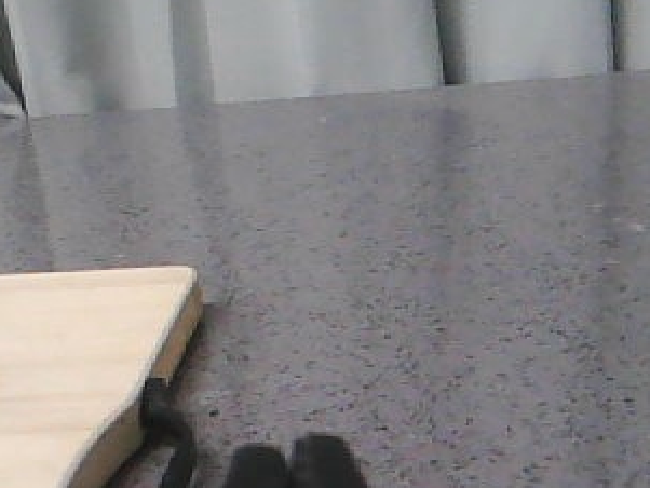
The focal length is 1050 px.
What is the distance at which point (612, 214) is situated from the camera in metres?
0.47

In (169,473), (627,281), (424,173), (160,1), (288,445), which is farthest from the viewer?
(160,1)

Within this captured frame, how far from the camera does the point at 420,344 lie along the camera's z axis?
1.204 ft

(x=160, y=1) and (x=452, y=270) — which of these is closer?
(x=452, y=270)

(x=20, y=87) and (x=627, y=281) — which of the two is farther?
(x=20, y=87)

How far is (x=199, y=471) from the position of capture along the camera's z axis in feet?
1.00

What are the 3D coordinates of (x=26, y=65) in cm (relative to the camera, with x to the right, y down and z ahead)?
(-20.5, -12.3, 72.4)

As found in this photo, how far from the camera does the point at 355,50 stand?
0.71 m

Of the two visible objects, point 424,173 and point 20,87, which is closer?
point 424,173

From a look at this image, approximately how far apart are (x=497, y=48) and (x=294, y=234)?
29.6 centimetres

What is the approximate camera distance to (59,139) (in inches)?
26.42

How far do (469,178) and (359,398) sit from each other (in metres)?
0.22

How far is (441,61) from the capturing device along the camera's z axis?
2.371ft

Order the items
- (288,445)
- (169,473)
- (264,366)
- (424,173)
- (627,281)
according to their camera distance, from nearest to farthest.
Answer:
(169,473)
(288,445)
(264,366)
(627,281)
(424,173)

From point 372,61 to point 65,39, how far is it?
0.21m

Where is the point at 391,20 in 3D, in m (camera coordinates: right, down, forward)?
(0.044, -0.148, 0.700)

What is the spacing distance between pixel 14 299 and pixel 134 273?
0.04 m

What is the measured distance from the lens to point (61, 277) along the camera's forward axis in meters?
0.41

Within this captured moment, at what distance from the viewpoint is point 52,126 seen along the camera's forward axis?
70.9 cm

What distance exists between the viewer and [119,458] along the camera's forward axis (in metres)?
0.31

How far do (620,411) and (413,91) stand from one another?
41.7 centimetres

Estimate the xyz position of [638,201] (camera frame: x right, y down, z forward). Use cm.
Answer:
(14.0, -1.9, 47.7)

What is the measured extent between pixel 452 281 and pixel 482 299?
2.1cm
